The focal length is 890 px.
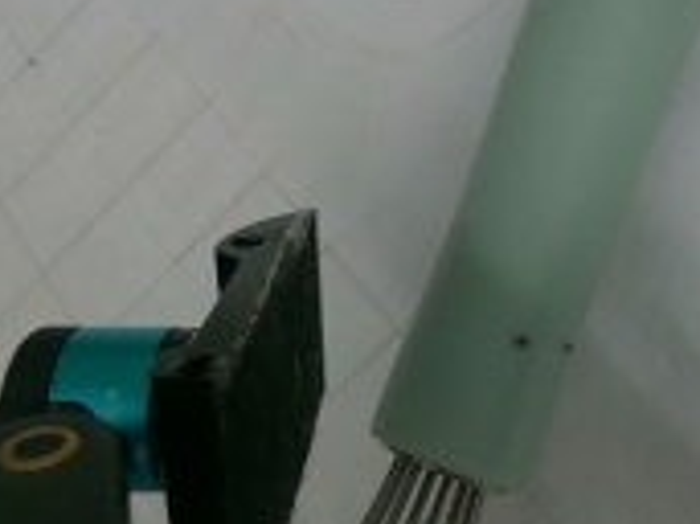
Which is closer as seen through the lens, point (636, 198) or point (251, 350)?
point (251, 350)

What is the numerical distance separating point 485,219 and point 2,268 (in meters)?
0.111

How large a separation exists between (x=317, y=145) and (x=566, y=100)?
2.18 inches

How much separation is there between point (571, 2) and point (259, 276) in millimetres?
61

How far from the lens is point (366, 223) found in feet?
0.497

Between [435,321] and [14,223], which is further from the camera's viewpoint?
[14,223]

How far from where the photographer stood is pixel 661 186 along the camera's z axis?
0.431 feet

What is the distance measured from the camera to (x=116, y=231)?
0.173m

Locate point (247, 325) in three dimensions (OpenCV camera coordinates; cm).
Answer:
(-0.9, 0.6, 7.9)

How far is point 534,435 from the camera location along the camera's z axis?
110 millimetres

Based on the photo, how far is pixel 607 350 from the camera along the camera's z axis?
0.430 feet

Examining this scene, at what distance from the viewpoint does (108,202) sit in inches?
6.90

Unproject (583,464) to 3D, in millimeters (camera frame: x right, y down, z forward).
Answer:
(35, 30, 130)

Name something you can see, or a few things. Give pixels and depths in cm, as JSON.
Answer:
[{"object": "handle", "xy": [616, 79], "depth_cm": 11.4}]

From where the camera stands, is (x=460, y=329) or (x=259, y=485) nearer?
(x=259, y=485)

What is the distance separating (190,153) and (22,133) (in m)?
0.042

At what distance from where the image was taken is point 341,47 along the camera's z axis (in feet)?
0.521

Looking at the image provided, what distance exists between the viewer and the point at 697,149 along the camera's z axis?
0.130 metres
